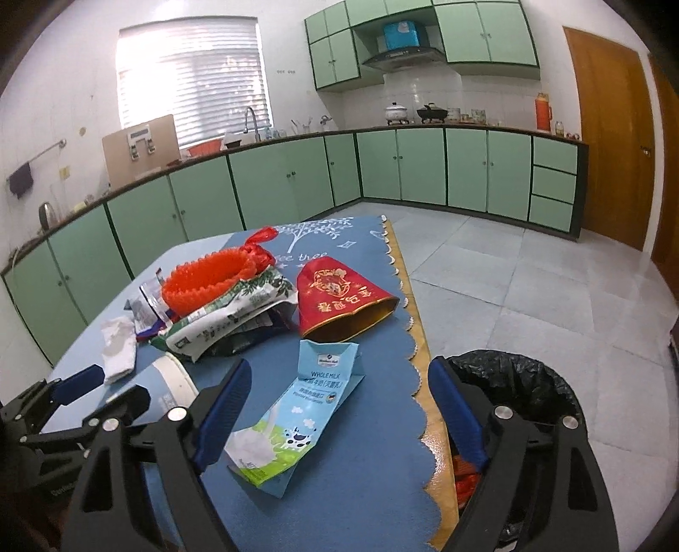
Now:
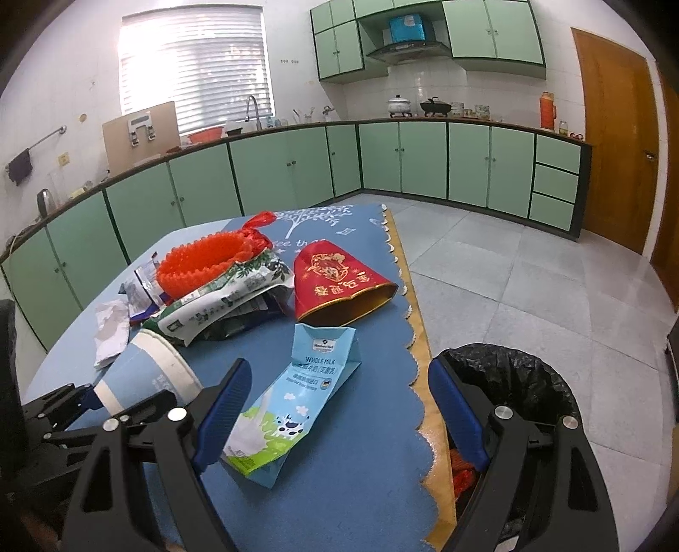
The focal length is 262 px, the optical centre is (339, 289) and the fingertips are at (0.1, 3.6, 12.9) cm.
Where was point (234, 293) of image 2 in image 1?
[239, 310]
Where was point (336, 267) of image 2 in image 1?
[338, 283]
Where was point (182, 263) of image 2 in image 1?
[187, 281]
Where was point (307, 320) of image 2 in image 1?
[311, 336]
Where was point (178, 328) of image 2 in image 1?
[185, 344]
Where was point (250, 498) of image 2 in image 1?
[260, 507]
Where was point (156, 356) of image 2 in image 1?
[166, 374]
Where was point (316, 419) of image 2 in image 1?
[322, 431]
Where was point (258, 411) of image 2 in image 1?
[266, 424]
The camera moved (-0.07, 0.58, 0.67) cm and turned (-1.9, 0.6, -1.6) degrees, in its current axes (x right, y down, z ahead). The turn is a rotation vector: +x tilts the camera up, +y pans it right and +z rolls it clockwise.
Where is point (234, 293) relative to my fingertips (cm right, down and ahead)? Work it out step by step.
In image 1: (239, 310)
Lens distortion: small
Without the rotation = (239, 310) rotated by (1.9, -0.6, 1.6) degrees = (236, 299)
Disparity in y = 299 - 293 = 6 px, too small to triangulate
Depth by eye ~ 21.1 cm
Right of the camera ~ -9.1 cm
Down from the camera ~ 0.3 cm
Offset = (right, down, depth) - fingertips = (-9.1, 0.3, 21.1) - (0.1, 3.6, 12.9) = (-9.2, -3.3, 8.2) cm
Between the fingers? no
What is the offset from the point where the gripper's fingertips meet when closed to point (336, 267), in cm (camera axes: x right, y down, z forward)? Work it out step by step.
In image 1: (338, 283)
Lens distortion: small
Without the rotation = (338, 283) rotated by (1.9, -0.6, 1.6) degrees = (336, 274)
Disparity in y = 274 - 267 = 7 px, too small to triangulate
Depth by eye ~ 24.4 cm
Right of the camera = (x - centre x) * depth / focal length = (336 - 339) * 24.4 / 262 = -0.3 cm
Down from the camera = (y - centre y) * depth / focal length = (267 - 289) * 24.4 / 262 = -2.0 cm
Offset = (right, down, depth) - fingertips = (-0.3, -2.0, 24.4) - (0.1, 3.6, 12.9) = (-0.4, -5.6, 11.5) cm
Between the fingers? no
